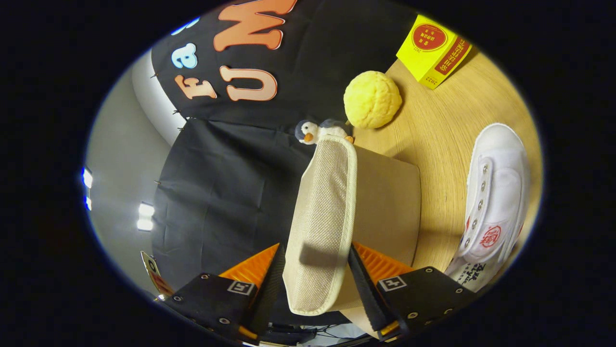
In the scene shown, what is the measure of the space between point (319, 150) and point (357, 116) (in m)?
0.237

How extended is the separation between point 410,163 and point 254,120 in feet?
3.394

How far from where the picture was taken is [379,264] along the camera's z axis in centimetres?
9.1

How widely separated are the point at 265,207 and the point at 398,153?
0.880 m

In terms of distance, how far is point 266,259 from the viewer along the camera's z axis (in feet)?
0.345

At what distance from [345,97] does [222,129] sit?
108.4 cm

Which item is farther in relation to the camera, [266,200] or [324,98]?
[266,200]

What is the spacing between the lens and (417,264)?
0.155 metres

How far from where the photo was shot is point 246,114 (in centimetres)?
92.0

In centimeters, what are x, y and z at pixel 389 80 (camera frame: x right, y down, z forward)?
(16.7, -24.8, 24.6)

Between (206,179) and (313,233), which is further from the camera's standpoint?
(206,179)

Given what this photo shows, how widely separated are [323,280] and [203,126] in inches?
55.77

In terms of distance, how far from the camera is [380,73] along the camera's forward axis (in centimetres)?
25.3

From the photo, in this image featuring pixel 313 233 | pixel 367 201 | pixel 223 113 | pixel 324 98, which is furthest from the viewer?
pixel 223 113

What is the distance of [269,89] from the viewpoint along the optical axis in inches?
25.44

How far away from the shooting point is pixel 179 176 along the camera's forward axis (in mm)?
880

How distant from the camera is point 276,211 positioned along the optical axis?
979 millimetres

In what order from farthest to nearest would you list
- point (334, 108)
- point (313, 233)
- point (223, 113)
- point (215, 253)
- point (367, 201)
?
point (223, 113), point (215, 253), point (334, 108), point (367, 201), point (313, 233)

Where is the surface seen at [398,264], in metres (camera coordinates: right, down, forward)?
(0.061, 0.070, 0.085)

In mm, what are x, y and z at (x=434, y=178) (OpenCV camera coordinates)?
(181, -3, 183)

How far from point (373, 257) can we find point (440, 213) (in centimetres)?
13.7

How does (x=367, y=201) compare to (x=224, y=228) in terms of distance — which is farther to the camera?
(x=224, y=228)

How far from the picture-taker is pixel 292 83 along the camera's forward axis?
0.583 m
